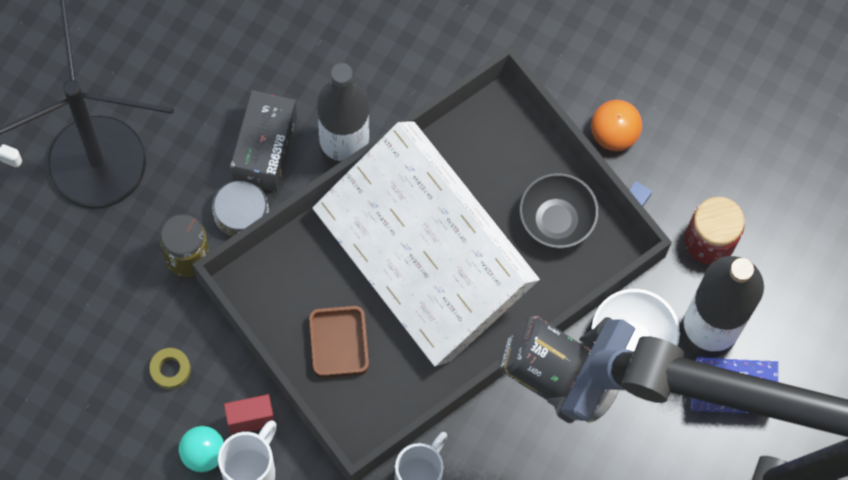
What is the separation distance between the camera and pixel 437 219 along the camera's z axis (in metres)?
3.18

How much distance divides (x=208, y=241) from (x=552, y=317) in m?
0.54

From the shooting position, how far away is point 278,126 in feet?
10.78

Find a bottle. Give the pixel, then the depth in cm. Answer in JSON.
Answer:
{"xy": [722, 306], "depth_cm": 303.6}

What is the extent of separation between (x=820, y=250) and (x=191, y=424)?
3.282 feet

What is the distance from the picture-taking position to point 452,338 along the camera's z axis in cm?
318.5

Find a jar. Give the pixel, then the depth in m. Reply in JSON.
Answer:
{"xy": [547, 362], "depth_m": 2.850}

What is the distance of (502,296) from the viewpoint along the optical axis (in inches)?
123.80

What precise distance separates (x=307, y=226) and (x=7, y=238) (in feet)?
1.51

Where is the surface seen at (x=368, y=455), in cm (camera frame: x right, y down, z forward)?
(-8.1, 31.4, 312.7)

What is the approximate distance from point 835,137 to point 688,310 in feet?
1.35

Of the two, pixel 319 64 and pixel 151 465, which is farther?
pixel 319 64

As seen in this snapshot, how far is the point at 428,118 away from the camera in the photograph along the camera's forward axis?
10.941 feet

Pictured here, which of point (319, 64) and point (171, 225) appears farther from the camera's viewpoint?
point (319, 64)

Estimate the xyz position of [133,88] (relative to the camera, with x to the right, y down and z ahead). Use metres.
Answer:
(-0.457, -0.238, 3.379)

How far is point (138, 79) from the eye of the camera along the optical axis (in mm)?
3384

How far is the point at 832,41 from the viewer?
11.259 feet

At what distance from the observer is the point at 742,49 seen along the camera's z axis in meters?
3.42
